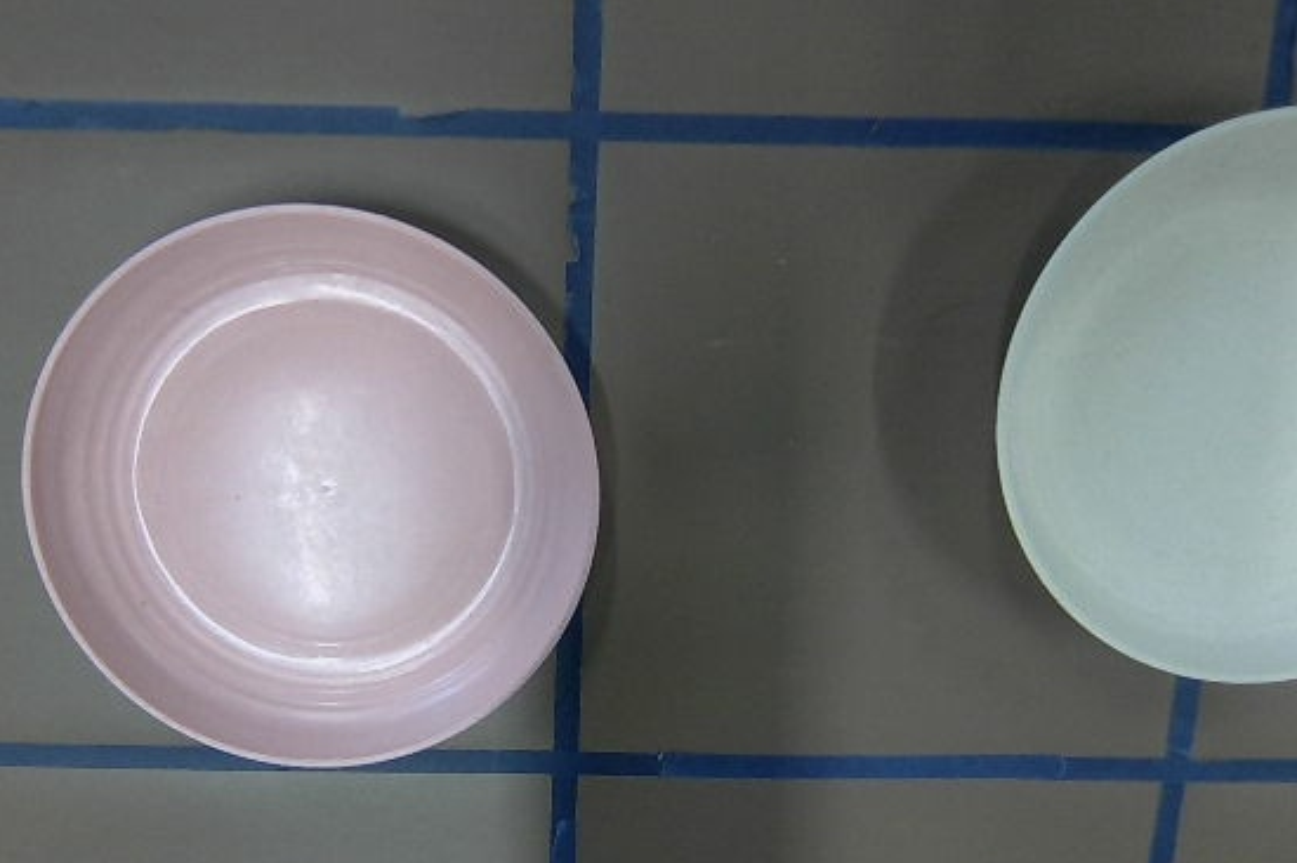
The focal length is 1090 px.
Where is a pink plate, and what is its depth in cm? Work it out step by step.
Location: (312, 465)
Edges: (24, 485), (597, 485)
Size in the image = 597 - 24 = 573 px
Real size: about 20.4 cm
Distance = focal length * real size / size in the image = 1090 * 20.4 / 573 = 38.8 cm
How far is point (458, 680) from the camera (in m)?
0.418
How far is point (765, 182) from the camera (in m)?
0.389
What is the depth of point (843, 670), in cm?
42.8
